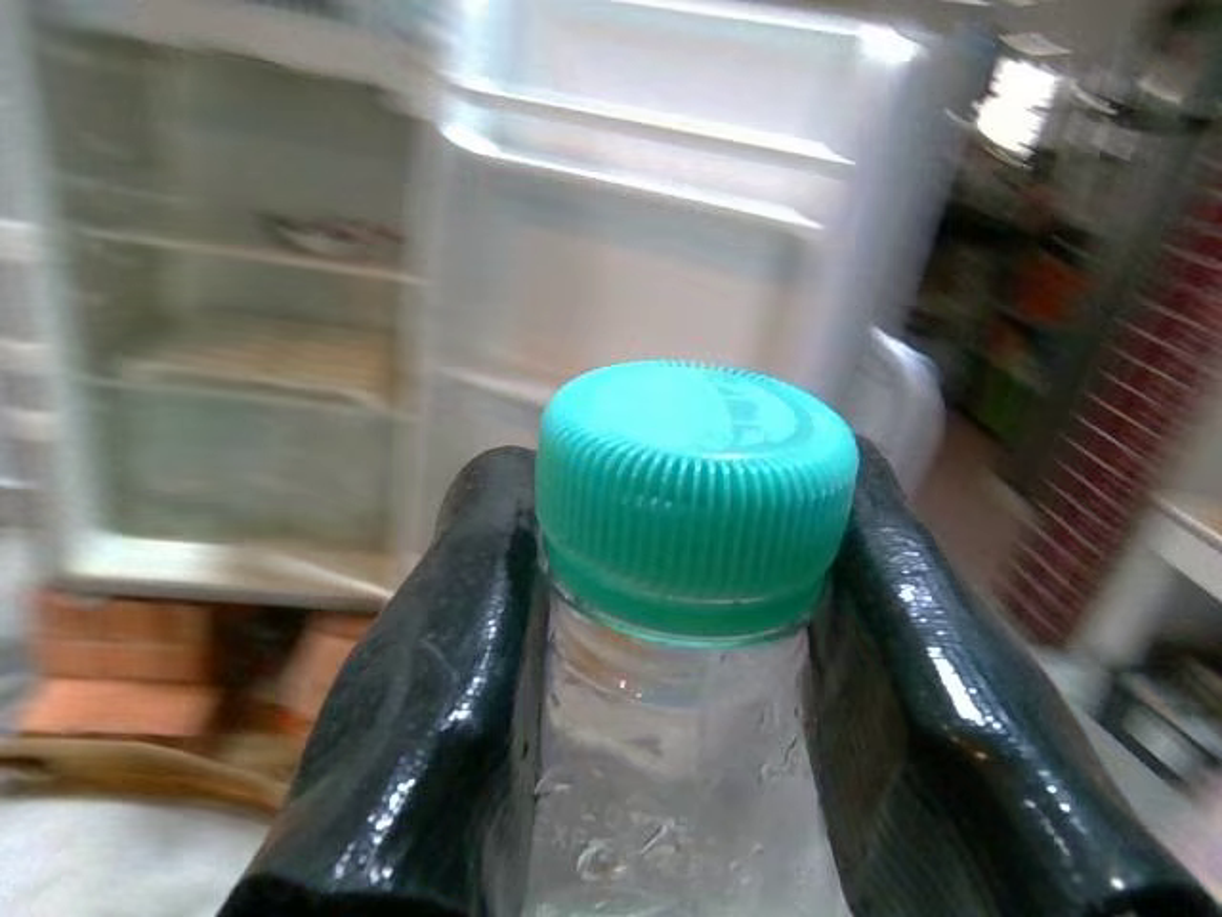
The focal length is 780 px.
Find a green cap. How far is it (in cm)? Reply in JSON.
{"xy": [694, 482], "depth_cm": 6.3}
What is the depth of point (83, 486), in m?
0.927
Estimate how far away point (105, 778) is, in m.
0.944
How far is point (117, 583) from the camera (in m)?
0.946
